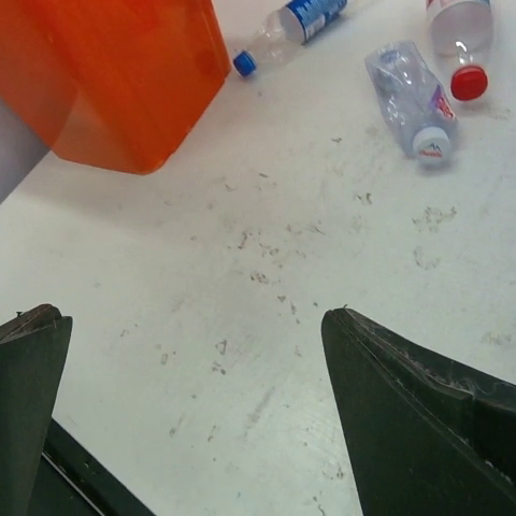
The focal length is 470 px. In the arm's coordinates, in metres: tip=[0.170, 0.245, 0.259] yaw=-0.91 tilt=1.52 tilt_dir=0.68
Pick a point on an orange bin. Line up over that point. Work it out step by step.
Orange bin: at (106, 69)
Spot straight below the gripper: (333, 477)
Offset right in the image ≈ -0.147 m
Offset up in the image ≈ 0.386 m
Image right, in the arm's axes = (cos(yaw), sin(yaw)) = (cos(-0.91), sin(-0.91)) = (0.614, -0.790)
Image up, in the arm's axes = (-sin(yaw), cos(yaw)) = (0.790, 0.614)
Move = offset right × image right + offset up × image up = -0.147 × (0.614, -0.790) + 0.386 × (0.790, 0.614) = (0.215, 0.353) m
New position = tip + move = (0.170, 0.245) + (0.215, 0.353) = (0.385, 0.598) m
Length of the move = √(0.215² + 0.353²) = 0.413 m
Lined up already (within 0.02 m)? 0.413 ≥ 0.02, so no
